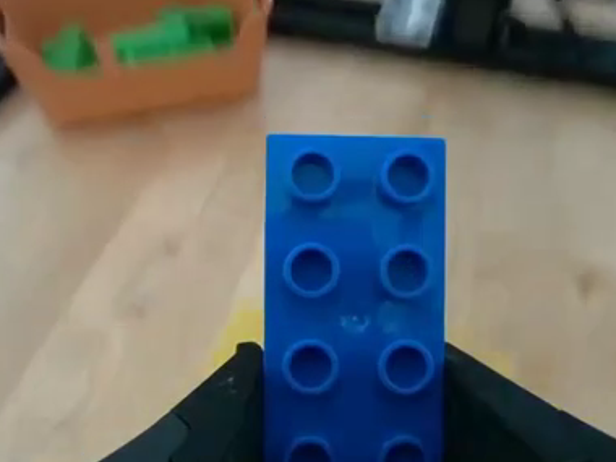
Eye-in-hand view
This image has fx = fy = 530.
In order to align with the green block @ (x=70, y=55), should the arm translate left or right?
Left, I think.
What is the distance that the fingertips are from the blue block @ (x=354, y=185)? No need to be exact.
approx 40 mm
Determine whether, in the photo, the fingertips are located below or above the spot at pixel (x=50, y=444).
The fingertips appear above the spot at pixel (x=50, y=444) in the photo.
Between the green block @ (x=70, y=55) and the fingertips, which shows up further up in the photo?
The green block @ (x=70, y=55) is further up in the photo.
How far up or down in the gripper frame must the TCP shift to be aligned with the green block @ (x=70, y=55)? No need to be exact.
You need 85 mm up.
